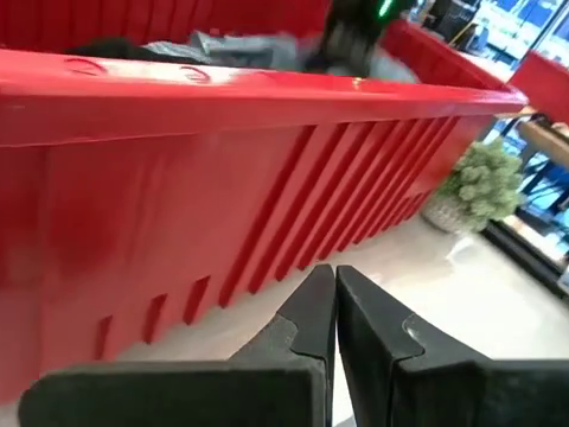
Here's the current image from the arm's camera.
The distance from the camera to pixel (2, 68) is 8.8 centimetres.
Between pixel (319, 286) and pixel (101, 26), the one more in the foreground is pixel (319, 286).
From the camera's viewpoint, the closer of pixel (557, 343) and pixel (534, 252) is pixel (557, 343).
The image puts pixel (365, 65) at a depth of 42.2 centimetres.
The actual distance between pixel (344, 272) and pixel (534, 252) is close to 65.8 centimetres.
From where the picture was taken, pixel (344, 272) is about 9.9 centimetres away.
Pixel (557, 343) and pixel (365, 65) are 42.9 centimetres apart.
